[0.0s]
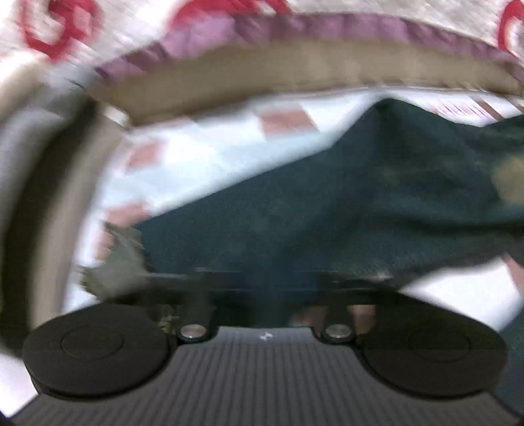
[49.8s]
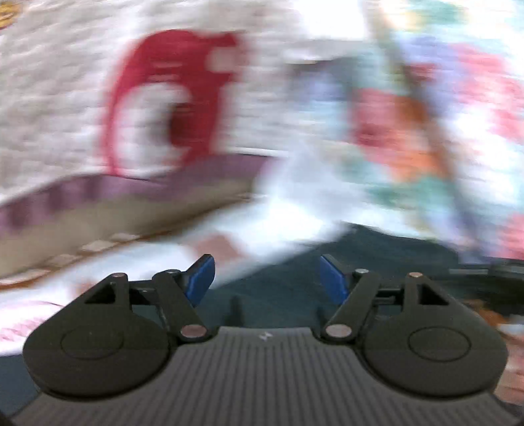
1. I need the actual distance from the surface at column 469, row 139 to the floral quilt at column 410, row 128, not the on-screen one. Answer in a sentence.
The distance of the surface at column 469, row 139 from the floral quilt at column 410, row 128 is about 113 millimeters.
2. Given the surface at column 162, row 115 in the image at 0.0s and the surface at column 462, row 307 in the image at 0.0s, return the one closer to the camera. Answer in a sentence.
Between the surface at column 162, row 115 in the image at 0.0s and the surface at column 462, row 307 in the image at 0.0s, the lens is nearest to the surface at column 462, row 307 in the image at 0.0s.
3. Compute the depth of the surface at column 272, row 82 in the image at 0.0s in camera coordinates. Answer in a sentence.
The surface at column 272, row 82 in the image at 0.0s has a depth from the camera of 346 millimeters.
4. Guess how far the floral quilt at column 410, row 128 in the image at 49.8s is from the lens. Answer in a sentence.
The camera sees the floral quilt at column 410, row 128 in the image at 49.8s at a depth of 358 millimeters.
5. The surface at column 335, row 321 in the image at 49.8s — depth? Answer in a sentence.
The distance from the camera to the surface at column 335, row 321 in the image at 49.8s is 67 millimeters.
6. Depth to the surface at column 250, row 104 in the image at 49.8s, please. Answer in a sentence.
The estimated depth of the surface at column 250, row 104 in the image at 49.8s from the camera is 344 millimeters.
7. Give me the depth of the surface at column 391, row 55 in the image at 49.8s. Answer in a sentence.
Seen from the camera, the surface at column 391, row 55 in the image at 49.8s lies at a depth of 315 millimeters.
